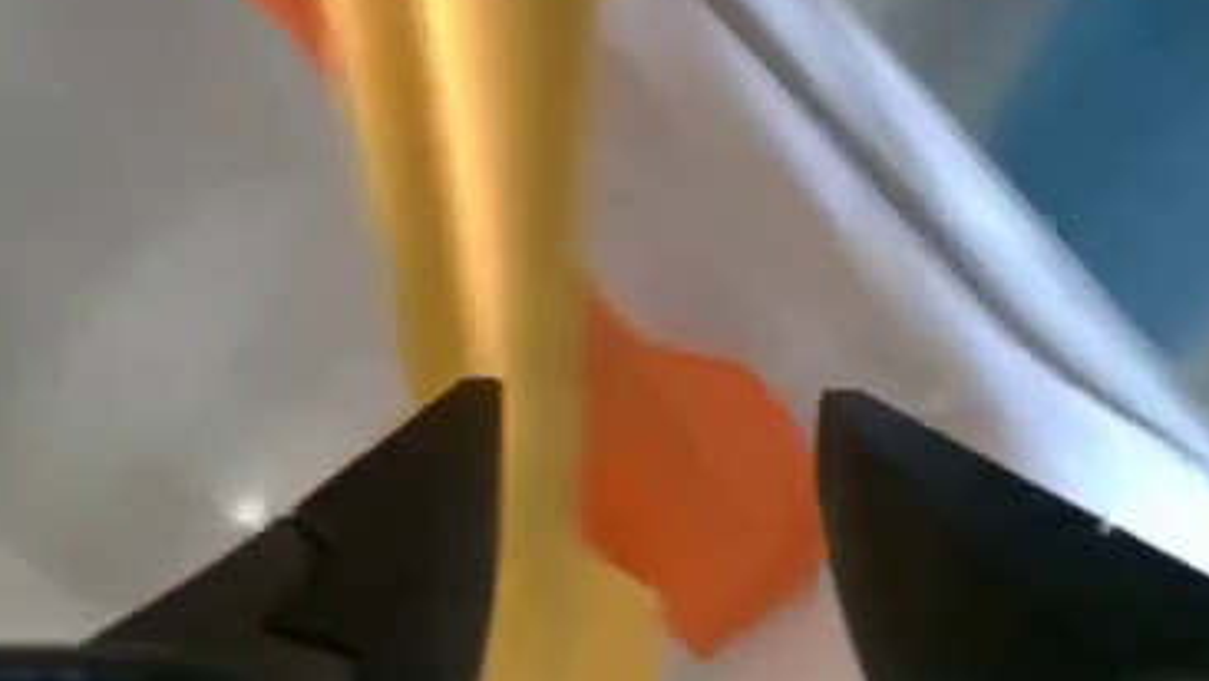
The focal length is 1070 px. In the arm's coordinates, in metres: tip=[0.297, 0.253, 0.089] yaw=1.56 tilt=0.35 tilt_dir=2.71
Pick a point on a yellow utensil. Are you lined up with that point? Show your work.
Yellow utensil: pixel (457, 157)
Going straight down, the gripper lands at: (573, 376)
Offset right in the image ≈ -0.020 m
Offset up in the image ≈ 0.030 m
Image right, in the arm's axes = (cos(yaw), sin(yaw)) = (cos(1.56), sin(1.56)) = (0.011, 1.000)
Image up, in the arm's axes = (-sin(yaw), cos(yaw)) = (-1.000, 0.011)
Move = offset right · image right + offset up · image up = -0.020 · (0.011, 1.000) + 0.030 · (-1.000, 0.011) = (-0.030, -0.020) m
Target = tip + move = (0.297, 0.253) + (-0.030, -0.020) = (0.267, 0.233) m
Distance to move = √((-0.030)² + (-0.020)²) = 0.036 m
Lined up (within 0.02 m)? 0.036 ≥ 0.02, so no
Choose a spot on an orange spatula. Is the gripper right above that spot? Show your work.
Orange spatula: pixel (675, 471)
Going straight down, the gripper lands at: (573, 376)
Offset right in the image ≈ 0.017 m
Offset up in the image ≈ -0.017 m
Image right, in the arm's axes = (cos(yaw), sin(yaw)) = (cos(1.56), sin(1.56)) = (0.011, 1.000)
Image up, in the arm's axes = (-sin(yaw), cos(yaw)) = (-1.000, 0.011)
Move = offset right · image right + offset up · image up = 0.017 · (0.011, 1.000) + (-0.017) · (-1.000, 0.011) = (0.017, 0.017) m
Target = tip + move = (0.297, 0.253) + (0.017, 0.017) = (0.314, 0.270) m
Distance to move = √(0.017² + 0.017²) = 0.024 m
Lined up (within 0.02 m)? 0.024 ≥ 0.02, so no
